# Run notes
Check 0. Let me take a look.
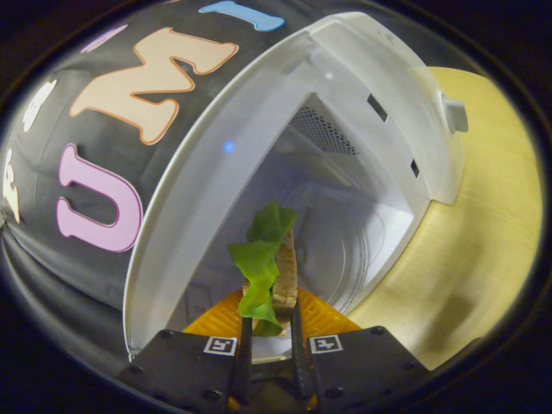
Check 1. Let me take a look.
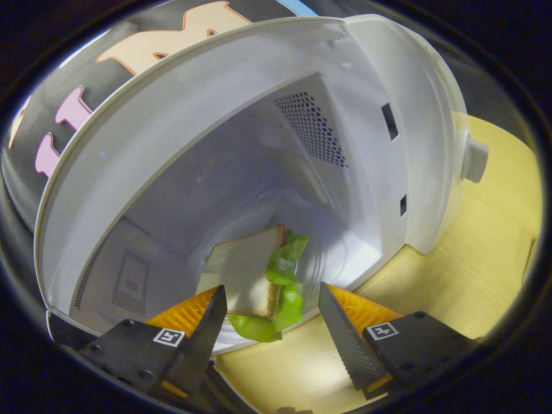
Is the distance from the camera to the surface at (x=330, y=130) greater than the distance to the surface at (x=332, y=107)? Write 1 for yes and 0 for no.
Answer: 1
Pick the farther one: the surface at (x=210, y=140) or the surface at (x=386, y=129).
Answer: The surface at (x=210, y=140)
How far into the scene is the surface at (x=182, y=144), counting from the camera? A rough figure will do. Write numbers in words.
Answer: Five centimetres
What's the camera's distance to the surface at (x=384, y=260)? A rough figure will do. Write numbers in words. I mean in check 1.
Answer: Eighteen centimetres
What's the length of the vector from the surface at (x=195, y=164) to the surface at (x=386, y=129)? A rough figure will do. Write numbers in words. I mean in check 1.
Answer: Twenty-four centimetres
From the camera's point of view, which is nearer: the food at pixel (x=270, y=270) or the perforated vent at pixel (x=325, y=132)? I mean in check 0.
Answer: The food
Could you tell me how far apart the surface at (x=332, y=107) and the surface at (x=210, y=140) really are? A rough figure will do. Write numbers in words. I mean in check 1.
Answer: Twenty-one centimetres
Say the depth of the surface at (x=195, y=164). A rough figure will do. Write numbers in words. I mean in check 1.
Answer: Twenty-four centimetres
